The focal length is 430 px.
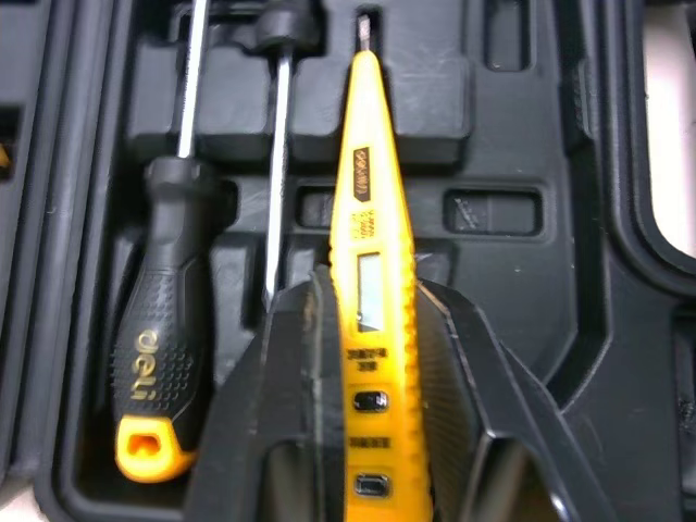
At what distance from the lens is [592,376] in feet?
0.35

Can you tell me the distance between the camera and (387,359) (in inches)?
3.42

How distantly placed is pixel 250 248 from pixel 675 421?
119 millimetres

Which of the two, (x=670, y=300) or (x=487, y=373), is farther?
(x=670, y=300)

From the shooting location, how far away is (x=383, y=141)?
0.10m

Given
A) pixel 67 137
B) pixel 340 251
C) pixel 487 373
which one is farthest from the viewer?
pixel 67 137

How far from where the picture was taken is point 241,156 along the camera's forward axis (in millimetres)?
126

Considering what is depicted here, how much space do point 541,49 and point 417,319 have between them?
96 millimetres

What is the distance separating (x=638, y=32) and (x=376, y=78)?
7.0cm

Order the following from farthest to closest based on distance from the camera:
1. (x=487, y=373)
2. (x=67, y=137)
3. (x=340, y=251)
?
(x=67, y=137)
(x=340, y=251)
(x=487, y=373)

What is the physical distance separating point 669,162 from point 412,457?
0.381ft

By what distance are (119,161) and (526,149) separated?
11.8 cm

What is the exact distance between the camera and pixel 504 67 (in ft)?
0.43

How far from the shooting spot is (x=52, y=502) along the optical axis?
0.332 ft

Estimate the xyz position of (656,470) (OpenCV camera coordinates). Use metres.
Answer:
(0.078, 0.054, 0.108)

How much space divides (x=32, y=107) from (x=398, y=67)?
4.03 inches

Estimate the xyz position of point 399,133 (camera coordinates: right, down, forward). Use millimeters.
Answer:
(14, -34, 115)

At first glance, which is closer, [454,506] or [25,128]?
[454,506]

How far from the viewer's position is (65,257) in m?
0.11

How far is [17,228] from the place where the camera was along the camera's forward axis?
114 mm

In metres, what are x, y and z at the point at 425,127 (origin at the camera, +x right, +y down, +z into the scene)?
(0.021, -0.036, 0.116)

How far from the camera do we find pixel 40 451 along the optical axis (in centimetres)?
10.6
